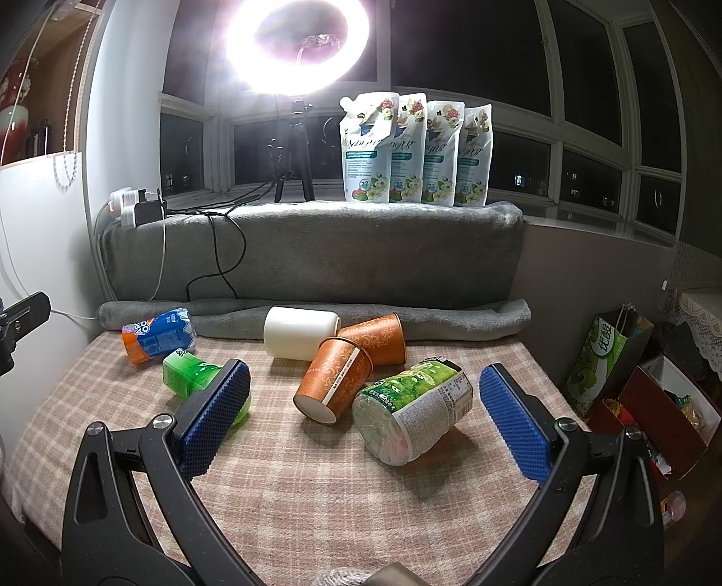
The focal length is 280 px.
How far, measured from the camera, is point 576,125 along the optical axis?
3.104 feet

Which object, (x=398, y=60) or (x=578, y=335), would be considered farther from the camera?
(x=398, y=60)

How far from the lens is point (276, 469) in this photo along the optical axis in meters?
0.22

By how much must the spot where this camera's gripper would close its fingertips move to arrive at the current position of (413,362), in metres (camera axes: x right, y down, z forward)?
(0.071, 0.074, 0.247)

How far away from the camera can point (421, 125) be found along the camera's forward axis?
0.45 m

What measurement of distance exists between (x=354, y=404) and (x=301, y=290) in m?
0.24

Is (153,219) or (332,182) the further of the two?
(332,182)

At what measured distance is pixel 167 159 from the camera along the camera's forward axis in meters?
0.73

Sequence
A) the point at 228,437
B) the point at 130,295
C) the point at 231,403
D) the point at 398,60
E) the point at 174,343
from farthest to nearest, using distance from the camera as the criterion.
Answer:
1. the point at 398,60
2. the point at 130,295
3. the point at 174,343
4. the point at 228,437
5. the point at 231,403

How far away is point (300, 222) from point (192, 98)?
939mm

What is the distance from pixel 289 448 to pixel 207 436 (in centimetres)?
21.5

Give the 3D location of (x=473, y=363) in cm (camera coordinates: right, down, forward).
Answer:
(16.0, 11.4, 36.6)

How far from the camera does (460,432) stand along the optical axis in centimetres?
26.0

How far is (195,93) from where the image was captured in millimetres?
769

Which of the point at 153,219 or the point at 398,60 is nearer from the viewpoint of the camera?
the point at 153,219

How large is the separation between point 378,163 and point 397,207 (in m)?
0.12

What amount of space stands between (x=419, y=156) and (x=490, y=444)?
18.75 inches

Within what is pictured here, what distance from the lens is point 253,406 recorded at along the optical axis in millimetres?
294

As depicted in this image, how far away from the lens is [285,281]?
17.07 inches

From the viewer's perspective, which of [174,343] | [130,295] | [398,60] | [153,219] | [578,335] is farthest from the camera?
[398,60]

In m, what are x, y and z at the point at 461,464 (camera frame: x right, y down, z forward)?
(0.098, 0.178, 0.219)

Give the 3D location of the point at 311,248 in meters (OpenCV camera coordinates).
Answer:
(-0.077, -0.054, 0.415)

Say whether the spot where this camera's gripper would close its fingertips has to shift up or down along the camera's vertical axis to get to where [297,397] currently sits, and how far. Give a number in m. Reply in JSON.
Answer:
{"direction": "down", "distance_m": 0.081}

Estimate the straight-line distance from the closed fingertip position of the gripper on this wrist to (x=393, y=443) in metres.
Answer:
0.13

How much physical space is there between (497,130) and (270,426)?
4.441 ft

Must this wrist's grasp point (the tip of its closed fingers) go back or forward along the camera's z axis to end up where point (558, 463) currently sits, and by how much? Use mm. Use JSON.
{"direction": "back", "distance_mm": 81}

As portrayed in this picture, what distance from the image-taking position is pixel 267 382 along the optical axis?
336 millimetres
